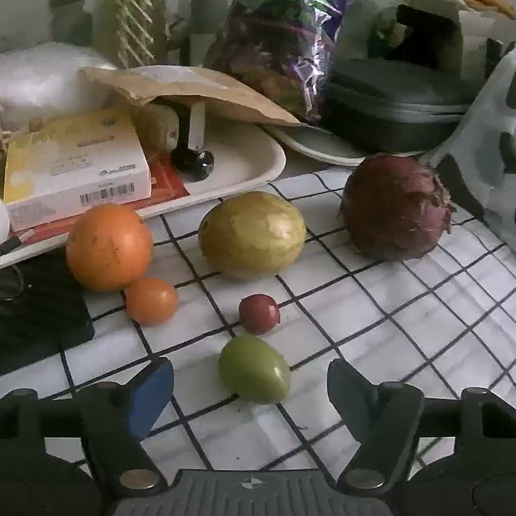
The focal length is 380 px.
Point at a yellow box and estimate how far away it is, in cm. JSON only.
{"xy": [77, 168], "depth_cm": 24.6}
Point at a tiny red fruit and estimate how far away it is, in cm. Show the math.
Location: (259, 314)
Edges: (239, 315), (280, 313)
Size in the image = √((280 − 239)² + (315 − 313)²) = 41 px
Physical size ≈ 2.2 cm
Distance = focal length × physical size / size in the image = 380 × 2.2 / 41 = 20.4 cm
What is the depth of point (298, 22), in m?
0.291
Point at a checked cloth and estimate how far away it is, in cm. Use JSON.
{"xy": [408, 347], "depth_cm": 21.4}
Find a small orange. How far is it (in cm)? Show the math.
Location: (151, 301)
Edges: (125, 302), (177, 302)
Size in the image = 177 − 125 = 52 px
Physical size ≈ 2.9 cm
Distance = focal length × physical size / size in the image = 380 × 2.9 / 52 = 21.2 cm
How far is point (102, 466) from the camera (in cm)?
6.4
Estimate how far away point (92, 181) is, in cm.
24.1
